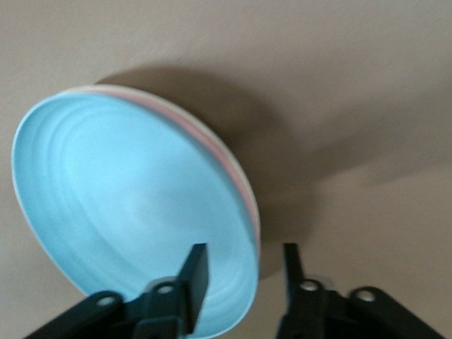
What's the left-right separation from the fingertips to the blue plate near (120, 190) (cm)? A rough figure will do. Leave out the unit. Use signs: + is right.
-9

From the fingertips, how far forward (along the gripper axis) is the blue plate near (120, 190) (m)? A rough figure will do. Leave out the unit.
0.07

